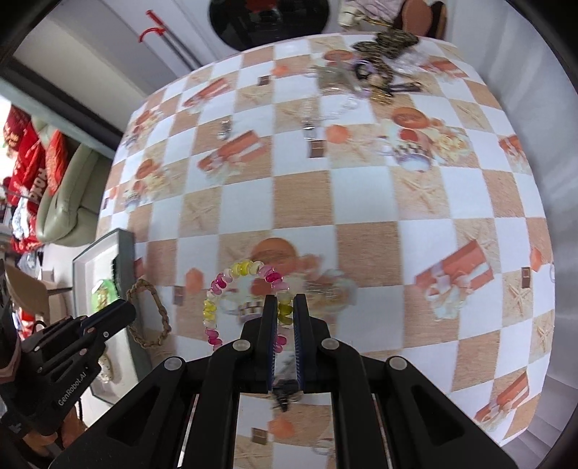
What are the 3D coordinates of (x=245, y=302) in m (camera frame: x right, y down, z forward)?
(-0.040, 0.059, 0.228)

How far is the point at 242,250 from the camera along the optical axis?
9.46 inches

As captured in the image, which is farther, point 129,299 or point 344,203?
point 344,203

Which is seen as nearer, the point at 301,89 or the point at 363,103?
the point at 363,103

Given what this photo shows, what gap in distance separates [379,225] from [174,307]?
0.849 feet

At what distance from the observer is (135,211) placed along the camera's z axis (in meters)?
0.310

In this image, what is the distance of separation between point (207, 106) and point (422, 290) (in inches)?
15.87

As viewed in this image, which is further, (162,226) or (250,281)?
(162,226)

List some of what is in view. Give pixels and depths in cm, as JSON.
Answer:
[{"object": "small dark charm", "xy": [285, 397], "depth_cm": 18.9}]

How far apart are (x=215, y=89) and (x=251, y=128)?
150 millimetres

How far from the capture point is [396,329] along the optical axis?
0.598 feet

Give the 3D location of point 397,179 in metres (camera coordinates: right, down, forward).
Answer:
(0.122, -0.072, 0.207)

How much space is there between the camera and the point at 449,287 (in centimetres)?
17.3

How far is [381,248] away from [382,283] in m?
0.034

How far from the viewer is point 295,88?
267 millimetres

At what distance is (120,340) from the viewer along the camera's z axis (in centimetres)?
26.8

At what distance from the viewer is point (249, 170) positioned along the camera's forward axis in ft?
0.847

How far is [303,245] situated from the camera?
223mm
